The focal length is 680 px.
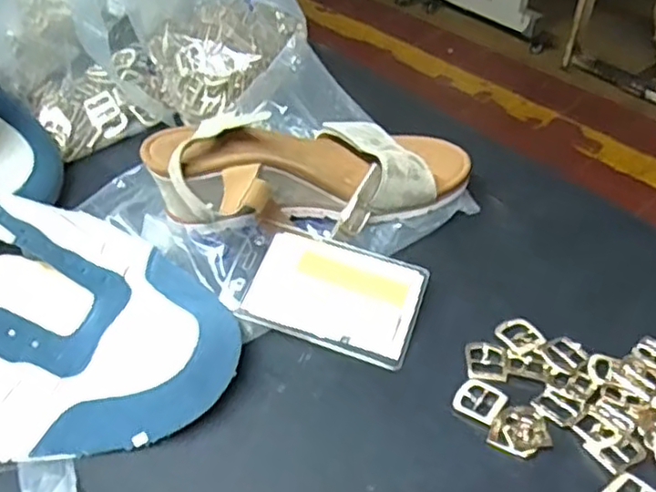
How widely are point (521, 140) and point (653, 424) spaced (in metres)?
1.595

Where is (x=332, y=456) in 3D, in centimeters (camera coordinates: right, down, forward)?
(0.2, 11.7, 37.9)

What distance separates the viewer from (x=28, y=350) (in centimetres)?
37.8

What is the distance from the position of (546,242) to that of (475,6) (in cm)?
184.8

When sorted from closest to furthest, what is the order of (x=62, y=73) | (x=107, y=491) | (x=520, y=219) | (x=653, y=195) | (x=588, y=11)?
1. (x=107, y=491)
2. (x=520, y=219)
3. (x=62, y=73)
4. (x=653, y=195)
5. (x=588, y=11)

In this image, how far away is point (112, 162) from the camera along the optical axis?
0.570 metres

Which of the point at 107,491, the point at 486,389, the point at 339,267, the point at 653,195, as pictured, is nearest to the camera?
the point at 107,491

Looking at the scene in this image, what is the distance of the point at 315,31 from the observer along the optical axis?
2.179m

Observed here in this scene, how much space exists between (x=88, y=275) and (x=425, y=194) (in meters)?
0.234

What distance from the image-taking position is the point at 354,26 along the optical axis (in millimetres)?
2168

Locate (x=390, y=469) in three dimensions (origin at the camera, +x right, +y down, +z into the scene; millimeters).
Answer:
(34, 123, 373)

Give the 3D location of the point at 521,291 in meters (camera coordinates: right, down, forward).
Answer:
(0.132, 0.031, 0.461)

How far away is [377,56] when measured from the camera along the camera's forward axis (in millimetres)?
2101

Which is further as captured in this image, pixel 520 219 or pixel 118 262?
pixel 520 219

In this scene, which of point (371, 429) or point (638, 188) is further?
point (638, 188)

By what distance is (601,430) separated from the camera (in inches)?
15.04

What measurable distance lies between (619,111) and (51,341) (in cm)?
191.3

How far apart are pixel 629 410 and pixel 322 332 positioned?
0.186 metres

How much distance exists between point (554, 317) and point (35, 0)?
1.688 ft

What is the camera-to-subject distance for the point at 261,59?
56.6 cm

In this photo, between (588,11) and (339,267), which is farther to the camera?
(588,11)

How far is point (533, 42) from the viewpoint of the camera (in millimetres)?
2031

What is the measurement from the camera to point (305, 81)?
0.545m
